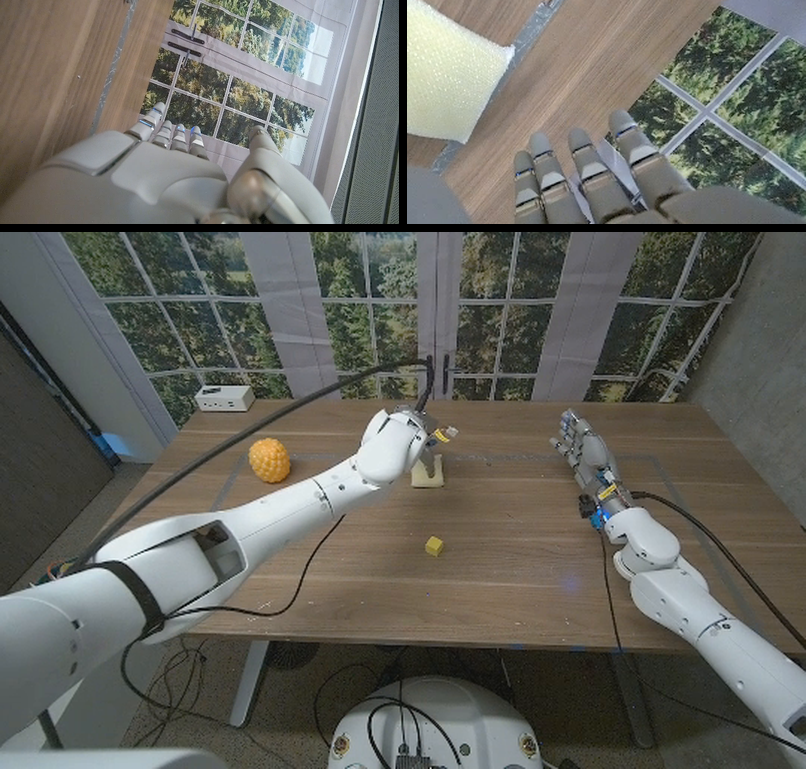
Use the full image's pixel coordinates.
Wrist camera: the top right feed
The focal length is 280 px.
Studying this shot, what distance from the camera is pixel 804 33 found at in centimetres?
43.3

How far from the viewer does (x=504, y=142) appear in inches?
10.92

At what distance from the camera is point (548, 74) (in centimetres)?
27.1

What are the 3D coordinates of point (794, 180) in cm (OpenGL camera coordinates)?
(19.8, -7.4, -37.9)

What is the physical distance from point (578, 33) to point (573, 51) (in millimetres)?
16

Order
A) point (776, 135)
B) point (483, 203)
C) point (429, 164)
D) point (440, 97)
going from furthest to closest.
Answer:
point (776, 135) > point (483, 203) > point (429, 164) > point (440, 97)

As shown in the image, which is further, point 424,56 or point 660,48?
point 660,48

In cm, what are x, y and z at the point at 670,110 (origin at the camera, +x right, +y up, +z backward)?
(8.3, -0.2, -44.5)

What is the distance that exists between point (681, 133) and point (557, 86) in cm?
20.6

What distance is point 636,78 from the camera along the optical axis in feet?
1.38

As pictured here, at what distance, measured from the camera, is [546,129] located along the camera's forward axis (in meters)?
0.33

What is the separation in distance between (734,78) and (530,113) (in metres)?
0.28

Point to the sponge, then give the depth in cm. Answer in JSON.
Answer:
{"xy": [424, 75], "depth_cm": 15.2}

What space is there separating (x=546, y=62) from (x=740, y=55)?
284 millimetres

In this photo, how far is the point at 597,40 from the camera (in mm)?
303

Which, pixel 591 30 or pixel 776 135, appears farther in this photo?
pixel 776 135

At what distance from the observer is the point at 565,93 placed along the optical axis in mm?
314

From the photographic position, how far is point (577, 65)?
0.986ft
